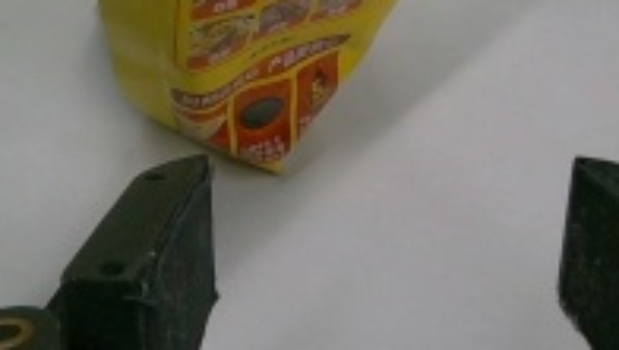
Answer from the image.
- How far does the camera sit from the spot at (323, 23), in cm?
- 16.6 centimetres
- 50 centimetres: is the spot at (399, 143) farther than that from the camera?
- no
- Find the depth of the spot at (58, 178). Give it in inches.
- 7.4 inches
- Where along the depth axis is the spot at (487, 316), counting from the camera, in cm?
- 20.4 centimetres
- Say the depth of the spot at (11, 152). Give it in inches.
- 7.4 inches
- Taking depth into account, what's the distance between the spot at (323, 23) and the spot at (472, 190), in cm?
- 8.9 centimetres
